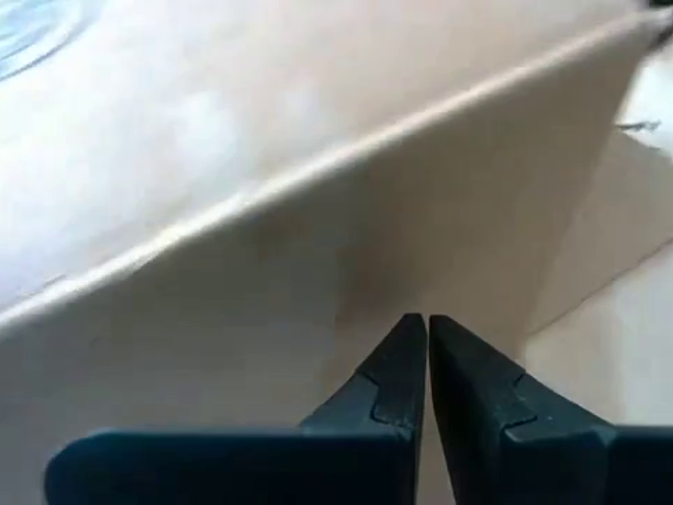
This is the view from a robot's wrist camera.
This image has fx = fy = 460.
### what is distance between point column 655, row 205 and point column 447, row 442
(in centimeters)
24 centimeters.

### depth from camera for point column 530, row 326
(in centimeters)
21 centimeters.

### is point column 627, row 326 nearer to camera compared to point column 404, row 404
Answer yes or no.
No.

